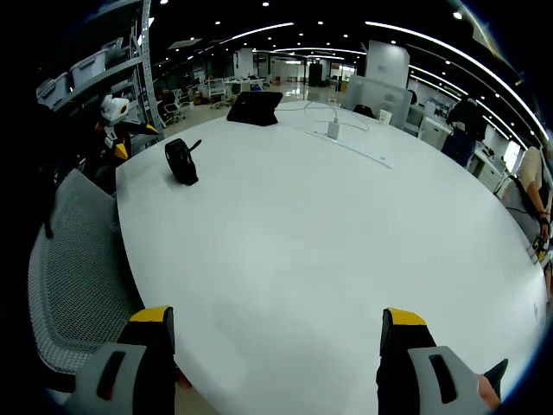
The distance from the camera to the surface at x=295, y=156 comes out to 0.410 m.
Looking through the camera, the surface at x=399, y=116 is about 0.790 m away.
Of the surface at x=232, y=322 and the surface at x=350, y=172, the camera is farther from the surface at x=350, y=172.
By my estimate, the surface at x=370, y=164 is 0.404 m from the camera.
From the viewpoint of this photo, the surface at x=315, y=306 is 0.189 m away.
The range from the camera to the surface at x=263, y=345 is 0.160 m.
